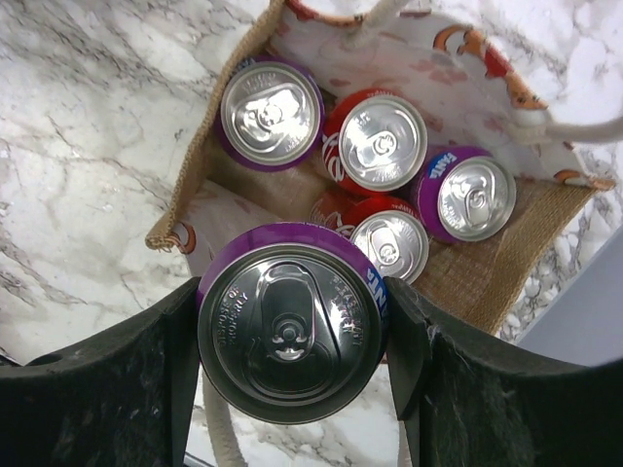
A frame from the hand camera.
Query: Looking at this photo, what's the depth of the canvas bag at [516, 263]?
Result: 22.6 cm.
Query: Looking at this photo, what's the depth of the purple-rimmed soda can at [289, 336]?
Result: 11.4 cm.
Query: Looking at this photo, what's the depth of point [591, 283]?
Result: 42.2 cm.
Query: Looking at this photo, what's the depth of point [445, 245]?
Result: 30.5 cm.
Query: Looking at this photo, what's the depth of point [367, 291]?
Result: 11.6 cm.
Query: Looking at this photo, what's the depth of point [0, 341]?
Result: 32.5 cm.
